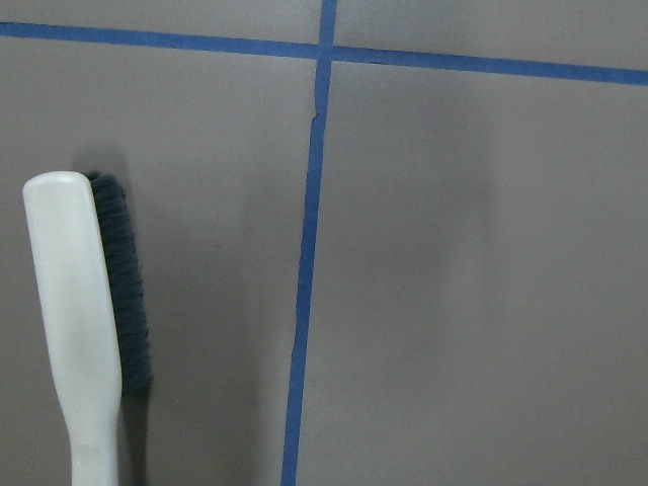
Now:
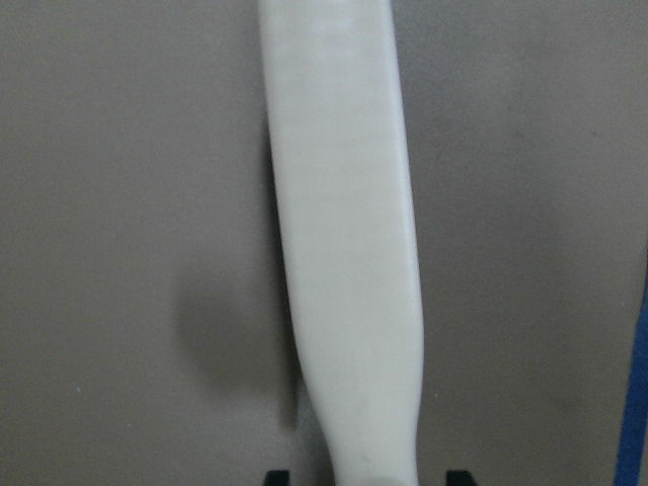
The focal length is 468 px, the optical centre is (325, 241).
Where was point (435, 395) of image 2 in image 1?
[179, 403]
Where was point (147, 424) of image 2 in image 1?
[14, 427]
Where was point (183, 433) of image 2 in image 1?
[35, 431]
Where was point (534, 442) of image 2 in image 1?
[238, 428]
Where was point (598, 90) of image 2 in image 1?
[264, 221]
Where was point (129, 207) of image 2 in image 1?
out of view
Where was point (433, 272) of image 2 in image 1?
[174, 331]
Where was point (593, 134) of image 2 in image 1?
[263, 246]
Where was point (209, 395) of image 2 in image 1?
[48, 408]
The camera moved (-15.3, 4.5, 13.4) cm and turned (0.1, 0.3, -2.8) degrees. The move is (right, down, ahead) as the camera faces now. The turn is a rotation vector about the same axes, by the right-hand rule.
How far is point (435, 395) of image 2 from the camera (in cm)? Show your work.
Match in image 1: (179, 403)
Lens distortion: small
Corrected for the turn = (179, 403) rotated by (-0.1, -0.3, 2.8) degrees = (168, 397)
Shift in x = 168 - 435 = -267 px
Pixels from centre = 168 - 325 = -157 px
Depth = (focal length × move right - pixels from centre × move ahead) / shift = (468 × (-15.3) - (-157) × 13.4) / (-267) = (-7160.4 - (-2103.8)) / (-267) = -5056.6 / (-267) = 18.9 cm
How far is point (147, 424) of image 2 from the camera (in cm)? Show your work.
Match in image 1: (14, 427)
Lens distortion: small
Corrected for the turn = (14, 427) rotated by (-0.1, -0.3, 2.8) degrees = (1, 413)
Shift in x = 1 - 147 = -146 px
Pixels from centre = 1 - 325 = -324 px
Depth = (focal length × move right - pixels from centre × move ahead) / shift = (468 × (-15.3) - (-324) × 13.4) / (-146) = (-7160.4 - (-4341.6)) / (-146) = -2818.8 / (-146) = 19.3 cm
